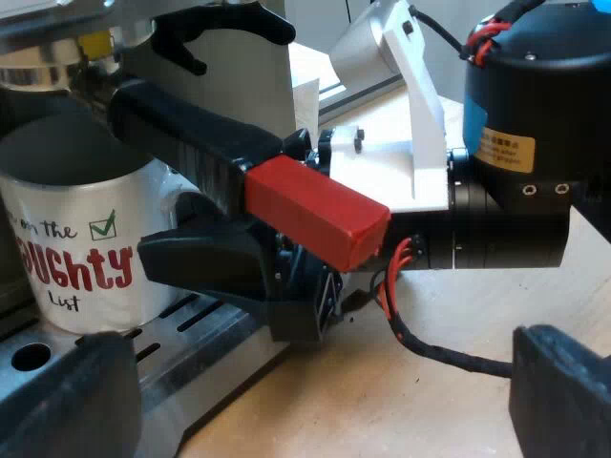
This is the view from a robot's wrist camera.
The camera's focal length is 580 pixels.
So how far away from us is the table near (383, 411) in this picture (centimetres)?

I'd estimate 35.0 cm.

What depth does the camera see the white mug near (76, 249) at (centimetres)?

I'd estimate 27.2 cm.

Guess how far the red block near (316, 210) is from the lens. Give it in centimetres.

17.6 cm or so.

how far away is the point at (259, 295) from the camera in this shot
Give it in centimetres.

Looks like 23.6 cm.

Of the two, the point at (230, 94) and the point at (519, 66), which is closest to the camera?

I'd say the point at (519, 66).

